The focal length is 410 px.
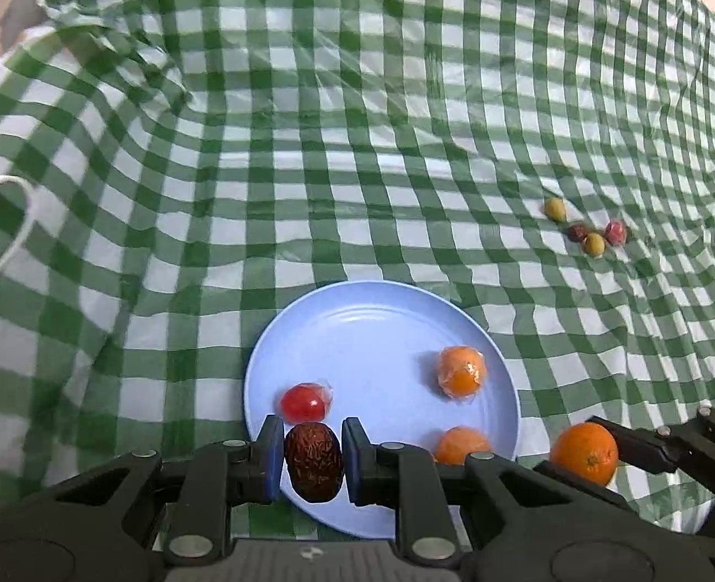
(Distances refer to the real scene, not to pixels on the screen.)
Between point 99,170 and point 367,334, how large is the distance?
0.271 meters

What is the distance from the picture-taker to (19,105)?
8.92 inches

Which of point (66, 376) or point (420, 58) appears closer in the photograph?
point (66, 376)

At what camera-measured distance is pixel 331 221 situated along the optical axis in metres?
0.406

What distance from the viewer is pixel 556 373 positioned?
0.331 meters

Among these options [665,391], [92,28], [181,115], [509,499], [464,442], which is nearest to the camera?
[509,499]

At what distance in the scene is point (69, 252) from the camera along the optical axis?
0.792 ft

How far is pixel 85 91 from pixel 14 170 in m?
0.135

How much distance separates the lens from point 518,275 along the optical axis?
1.324 ft

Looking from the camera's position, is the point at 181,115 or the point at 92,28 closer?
the point at 92,28

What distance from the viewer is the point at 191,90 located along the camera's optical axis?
0.462 metres

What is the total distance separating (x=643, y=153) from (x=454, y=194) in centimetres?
42.3

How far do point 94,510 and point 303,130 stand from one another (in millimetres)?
506

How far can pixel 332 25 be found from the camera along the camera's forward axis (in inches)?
18.13

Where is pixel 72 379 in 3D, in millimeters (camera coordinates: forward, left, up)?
(199, 169, -50)

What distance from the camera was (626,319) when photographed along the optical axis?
390mm

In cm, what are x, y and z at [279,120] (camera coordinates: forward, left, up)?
(49.5, 9.6, 22.1)

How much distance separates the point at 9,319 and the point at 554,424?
0.387m

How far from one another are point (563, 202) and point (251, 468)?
1.725 feet

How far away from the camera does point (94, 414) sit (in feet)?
0.724

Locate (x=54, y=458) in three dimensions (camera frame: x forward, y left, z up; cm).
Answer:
(16.9, 16.6, -9.1)

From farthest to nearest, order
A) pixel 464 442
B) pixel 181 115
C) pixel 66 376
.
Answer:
pixel 181 115, pixel 464 442, pixel 66 376

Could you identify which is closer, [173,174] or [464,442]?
[464,442]
